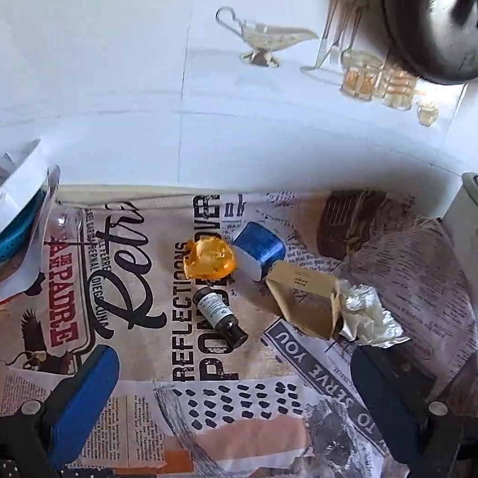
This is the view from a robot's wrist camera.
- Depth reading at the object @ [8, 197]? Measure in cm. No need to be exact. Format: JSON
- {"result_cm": 24}
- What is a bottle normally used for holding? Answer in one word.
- Liquid
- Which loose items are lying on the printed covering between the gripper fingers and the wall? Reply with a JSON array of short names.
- ["orange crumpled object", "blue and white object", "small dark bottle", "open cardboard box", "crumpled silvery-white wrapper"]
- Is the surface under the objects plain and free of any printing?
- No, it is covered with printed words and pictures.
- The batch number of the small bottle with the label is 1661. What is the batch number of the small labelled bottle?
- Batch number 1661
